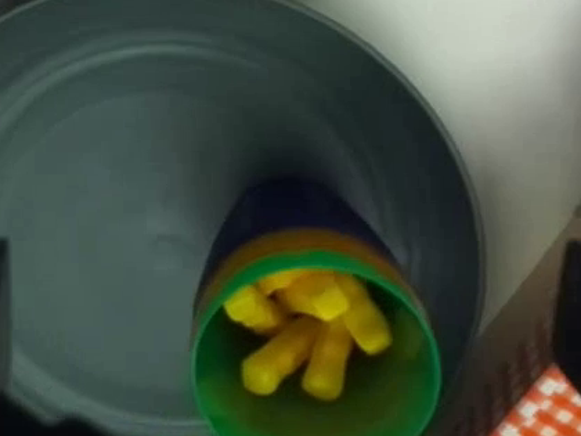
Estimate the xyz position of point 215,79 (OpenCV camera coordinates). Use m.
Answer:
(-0.030, -0.056, 0.408)

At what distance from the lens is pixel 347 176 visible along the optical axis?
42.7 cm

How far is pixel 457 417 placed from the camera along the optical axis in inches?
17.29

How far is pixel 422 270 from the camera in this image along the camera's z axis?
433mm

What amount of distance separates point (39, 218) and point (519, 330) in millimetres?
202

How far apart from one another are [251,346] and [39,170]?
0.393ft

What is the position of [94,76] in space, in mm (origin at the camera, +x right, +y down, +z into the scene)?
(-79, -57, 403)

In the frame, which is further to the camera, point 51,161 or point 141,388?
point 141,388

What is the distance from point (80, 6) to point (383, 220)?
0.15 m

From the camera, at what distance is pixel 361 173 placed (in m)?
0.42

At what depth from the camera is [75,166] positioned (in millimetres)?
425

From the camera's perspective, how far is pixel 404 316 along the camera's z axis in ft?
1.18

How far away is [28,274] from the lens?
0.44m

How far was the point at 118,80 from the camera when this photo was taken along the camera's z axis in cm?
40.5

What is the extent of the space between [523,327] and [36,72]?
219 mm

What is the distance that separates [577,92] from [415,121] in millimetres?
72

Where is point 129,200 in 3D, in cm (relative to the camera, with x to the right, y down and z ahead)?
(-6.9, -0.7, 43.3)

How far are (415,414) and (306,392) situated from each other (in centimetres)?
4.7

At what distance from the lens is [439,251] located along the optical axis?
1.396ft
